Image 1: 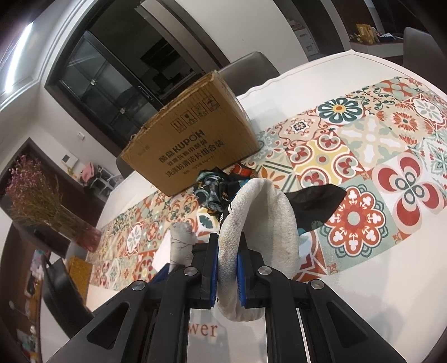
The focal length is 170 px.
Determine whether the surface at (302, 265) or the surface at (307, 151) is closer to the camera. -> the surface at (302, 265)
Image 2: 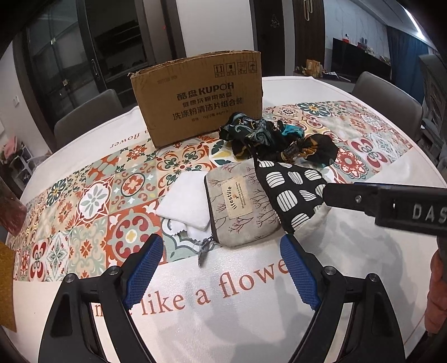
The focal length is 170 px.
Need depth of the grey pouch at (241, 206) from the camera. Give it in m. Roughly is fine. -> 0.19 m
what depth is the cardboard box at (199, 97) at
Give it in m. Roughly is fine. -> 0.27 m
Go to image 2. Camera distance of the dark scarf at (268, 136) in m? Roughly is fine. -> 0.23 m
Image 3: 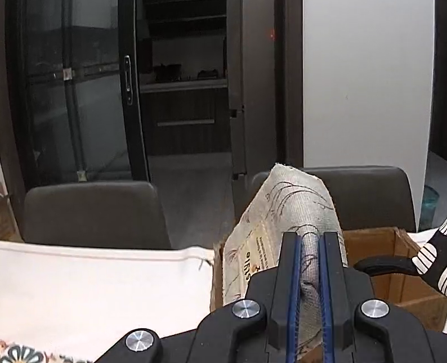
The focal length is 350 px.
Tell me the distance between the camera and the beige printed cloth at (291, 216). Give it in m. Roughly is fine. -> 0.14 m
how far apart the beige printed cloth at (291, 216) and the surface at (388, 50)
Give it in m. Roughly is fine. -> 1.41 m
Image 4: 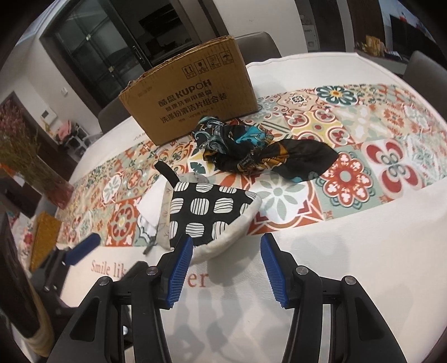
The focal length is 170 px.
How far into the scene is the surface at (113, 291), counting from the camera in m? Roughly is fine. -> 0.06 m
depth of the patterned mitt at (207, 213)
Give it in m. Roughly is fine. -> 0.16 m
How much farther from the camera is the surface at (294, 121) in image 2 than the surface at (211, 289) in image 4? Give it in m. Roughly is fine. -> 0.17 m
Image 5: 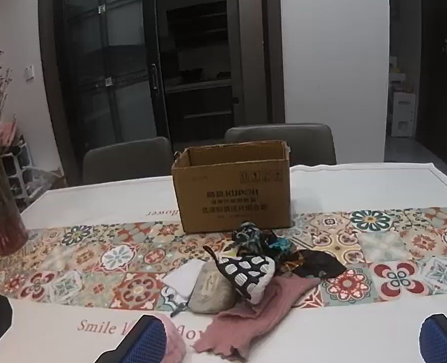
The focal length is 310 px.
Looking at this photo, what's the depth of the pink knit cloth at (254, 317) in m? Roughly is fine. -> 0.42 m
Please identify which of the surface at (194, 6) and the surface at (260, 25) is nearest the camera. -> the surface at (260, 25)
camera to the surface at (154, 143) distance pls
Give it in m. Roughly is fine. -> 1.09 m
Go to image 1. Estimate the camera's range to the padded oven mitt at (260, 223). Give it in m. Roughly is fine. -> 0.13 m
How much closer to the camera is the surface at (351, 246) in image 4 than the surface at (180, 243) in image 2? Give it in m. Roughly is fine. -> 0.05 m
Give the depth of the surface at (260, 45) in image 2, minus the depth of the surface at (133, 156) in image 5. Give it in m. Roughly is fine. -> 1.39 m
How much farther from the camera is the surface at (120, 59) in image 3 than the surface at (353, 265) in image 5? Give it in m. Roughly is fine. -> 0.97 m
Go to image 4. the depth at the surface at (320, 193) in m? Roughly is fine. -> 0.18 m
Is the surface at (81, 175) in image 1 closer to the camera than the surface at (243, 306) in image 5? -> no
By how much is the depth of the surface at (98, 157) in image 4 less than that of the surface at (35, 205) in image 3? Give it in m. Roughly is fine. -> 0.21 m
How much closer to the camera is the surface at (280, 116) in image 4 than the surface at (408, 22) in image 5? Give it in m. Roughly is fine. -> 2.86 m
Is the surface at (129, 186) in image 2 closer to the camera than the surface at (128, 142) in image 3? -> yes
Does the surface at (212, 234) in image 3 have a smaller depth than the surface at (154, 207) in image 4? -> no
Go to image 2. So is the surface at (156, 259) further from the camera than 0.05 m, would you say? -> yes
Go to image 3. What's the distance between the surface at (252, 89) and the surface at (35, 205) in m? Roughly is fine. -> 1.15 m
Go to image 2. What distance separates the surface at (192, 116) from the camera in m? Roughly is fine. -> 0.29 m
